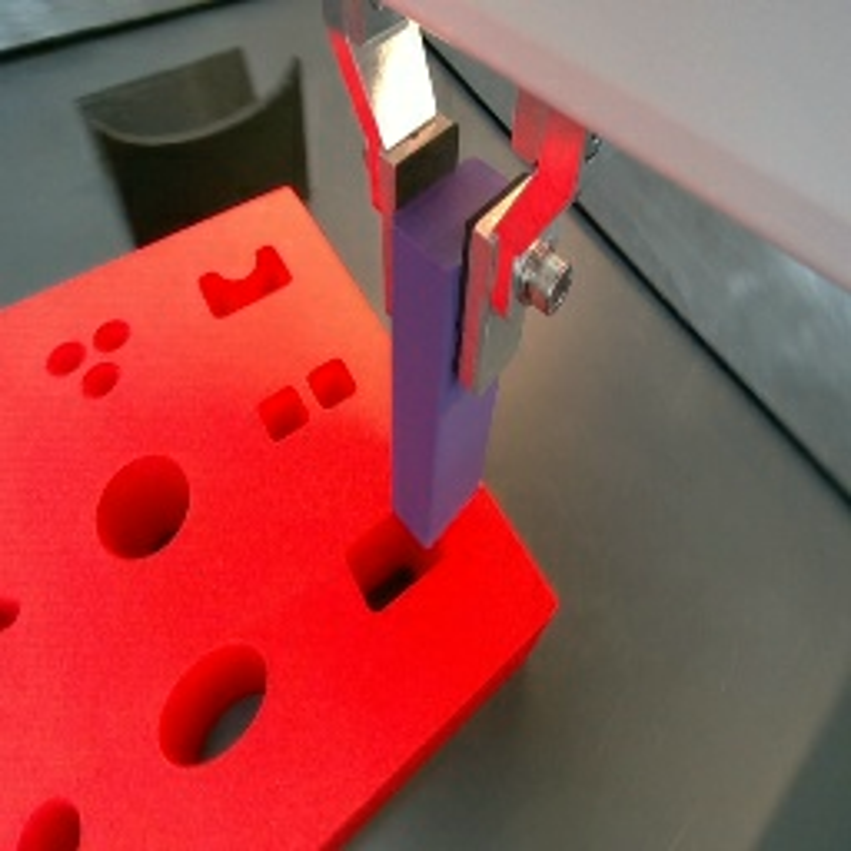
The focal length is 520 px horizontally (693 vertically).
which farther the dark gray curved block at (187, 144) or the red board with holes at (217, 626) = the dark gray curved block
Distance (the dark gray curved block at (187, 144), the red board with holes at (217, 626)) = 21.9 cm
